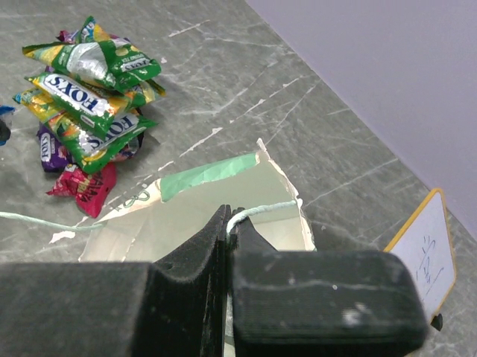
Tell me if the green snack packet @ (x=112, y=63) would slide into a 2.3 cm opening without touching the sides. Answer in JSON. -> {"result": false}
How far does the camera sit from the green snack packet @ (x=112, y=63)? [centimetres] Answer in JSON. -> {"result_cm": 43.6}
